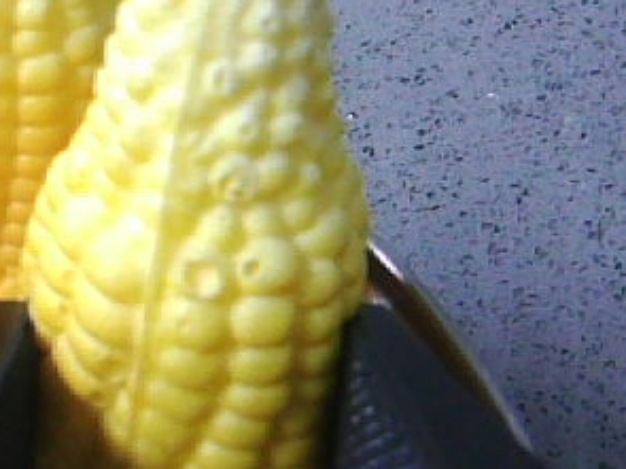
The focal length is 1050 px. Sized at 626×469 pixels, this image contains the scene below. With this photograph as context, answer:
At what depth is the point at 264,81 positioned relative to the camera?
95mm

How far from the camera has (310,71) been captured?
0.327 ft

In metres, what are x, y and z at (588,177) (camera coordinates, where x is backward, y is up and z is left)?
(-0.325, 0.018, -0.081)

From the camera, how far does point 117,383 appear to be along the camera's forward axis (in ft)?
0.335

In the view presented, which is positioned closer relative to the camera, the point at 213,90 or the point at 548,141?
the point at 213,90

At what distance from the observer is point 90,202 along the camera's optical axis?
100 mm

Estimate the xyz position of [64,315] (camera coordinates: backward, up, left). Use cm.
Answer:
(-10.3, -0.8, 2.4)

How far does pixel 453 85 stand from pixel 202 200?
26.3 cm

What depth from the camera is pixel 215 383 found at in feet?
0.331

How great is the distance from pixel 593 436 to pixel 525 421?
1.7 cm

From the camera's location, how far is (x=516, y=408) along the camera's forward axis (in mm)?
296

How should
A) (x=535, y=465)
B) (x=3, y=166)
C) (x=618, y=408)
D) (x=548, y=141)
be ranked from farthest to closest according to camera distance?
1. (x=548, y=141)
2. (x=618, y=408)
3. (x=3, y=166)
4. (x=535, y=465)

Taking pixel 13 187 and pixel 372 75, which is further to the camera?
pixel 372 75

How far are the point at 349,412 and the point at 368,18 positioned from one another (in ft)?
0.906

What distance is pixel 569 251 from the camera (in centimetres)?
31.4

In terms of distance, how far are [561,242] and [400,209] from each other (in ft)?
0.154

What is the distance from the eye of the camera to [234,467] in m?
0.105

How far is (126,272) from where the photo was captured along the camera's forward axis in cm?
9.8

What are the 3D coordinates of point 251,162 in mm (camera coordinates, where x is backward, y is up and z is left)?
(-96, 7, 6)

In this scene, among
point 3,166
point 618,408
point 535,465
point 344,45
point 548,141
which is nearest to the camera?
point 535,465

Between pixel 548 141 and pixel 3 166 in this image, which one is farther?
pixel 548 141

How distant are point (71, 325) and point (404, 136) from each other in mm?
248

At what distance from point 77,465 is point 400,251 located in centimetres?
22.0
